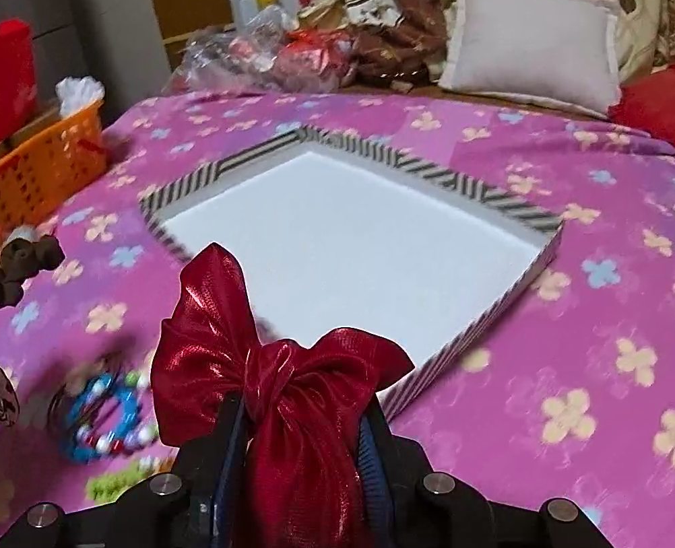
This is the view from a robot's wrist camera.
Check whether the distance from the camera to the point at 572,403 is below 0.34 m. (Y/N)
Y
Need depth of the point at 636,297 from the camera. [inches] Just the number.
10.8
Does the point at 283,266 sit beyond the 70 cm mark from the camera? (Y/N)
N
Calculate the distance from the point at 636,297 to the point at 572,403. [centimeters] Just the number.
13.0
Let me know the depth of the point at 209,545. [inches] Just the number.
2.3
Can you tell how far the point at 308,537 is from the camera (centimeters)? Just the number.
8.5
